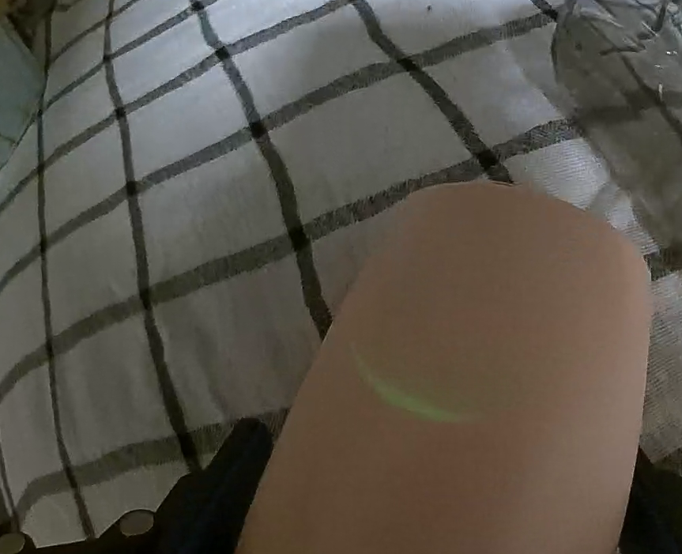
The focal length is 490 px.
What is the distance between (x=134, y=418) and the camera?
5.95 inches

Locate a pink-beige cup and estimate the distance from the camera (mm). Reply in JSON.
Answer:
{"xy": [435, 462], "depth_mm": 67}

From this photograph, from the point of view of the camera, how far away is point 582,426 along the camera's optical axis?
0.069 metres

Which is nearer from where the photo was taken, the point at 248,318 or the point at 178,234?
the point at 248,318

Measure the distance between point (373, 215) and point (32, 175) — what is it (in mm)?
200

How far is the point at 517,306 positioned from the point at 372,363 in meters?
0.026

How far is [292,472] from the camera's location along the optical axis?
0.253 ft

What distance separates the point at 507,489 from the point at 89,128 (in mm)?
238

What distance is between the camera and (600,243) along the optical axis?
0.270ft

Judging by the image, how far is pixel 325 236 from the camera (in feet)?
0.478

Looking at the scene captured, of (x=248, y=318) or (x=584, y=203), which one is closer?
(x=584, y=203)

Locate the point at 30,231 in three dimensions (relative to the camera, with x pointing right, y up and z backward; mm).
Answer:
(-157, 23, -208)

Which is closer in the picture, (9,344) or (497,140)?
(497,140)

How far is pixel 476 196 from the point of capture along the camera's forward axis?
8.9 centimetres

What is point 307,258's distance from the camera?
145mm

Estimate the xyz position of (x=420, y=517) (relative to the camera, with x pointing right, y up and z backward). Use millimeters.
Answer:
(10, -35, -64)

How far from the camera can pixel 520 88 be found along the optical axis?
13.9cm

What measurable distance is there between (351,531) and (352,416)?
0.061ft
